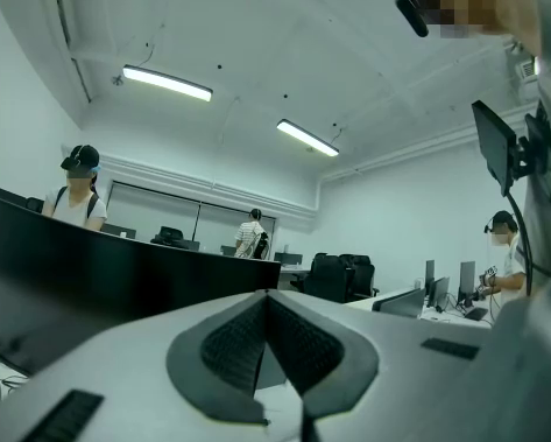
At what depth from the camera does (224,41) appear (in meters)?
1.440

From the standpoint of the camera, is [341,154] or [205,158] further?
[341,154]

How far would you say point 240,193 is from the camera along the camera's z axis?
301.9 cm

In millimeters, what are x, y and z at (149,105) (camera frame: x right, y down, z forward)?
(-2331, -2122, 2386)

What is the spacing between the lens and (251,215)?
8.400ft

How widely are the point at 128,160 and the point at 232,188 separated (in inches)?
68.80

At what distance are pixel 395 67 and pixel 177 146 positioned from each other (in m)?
3.672

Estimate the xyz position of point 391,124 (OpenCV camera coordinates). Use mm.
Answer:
(2069, -1631, 2517)

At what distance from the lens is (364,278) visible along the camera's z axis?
9.466 feet

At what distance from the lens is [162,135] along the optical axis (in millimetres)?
2664

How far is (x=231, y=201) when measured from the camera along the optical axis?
325.7 centimetres

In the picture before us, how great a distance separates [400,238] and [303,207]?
75.08 inches

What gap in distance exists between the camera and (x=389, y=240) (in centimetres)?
281.2

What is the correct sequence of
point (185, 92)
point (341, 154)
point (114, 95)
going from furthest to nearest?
1. point (341, 154)
2. point (114, 95)
3. point (185, 92)

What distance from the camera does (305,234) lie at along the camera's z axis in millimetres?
4339

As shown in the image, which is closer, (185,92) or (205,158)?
(185,92)

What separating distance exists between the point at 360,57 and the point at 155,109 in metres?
3.477

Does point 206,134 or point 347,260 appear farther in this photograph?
point 206,134

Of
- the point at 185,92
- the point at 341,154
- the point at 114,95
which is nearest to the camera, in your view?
the point at 185,92

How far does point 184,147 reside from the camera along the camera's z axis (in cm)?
287.9

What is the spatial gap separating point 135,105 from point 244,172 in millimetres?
2576

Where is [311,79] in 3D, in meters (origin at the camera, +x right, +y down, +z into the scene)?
(0.534, -1.922, 1.968)

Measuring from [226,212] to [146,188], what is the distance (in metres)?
1.635
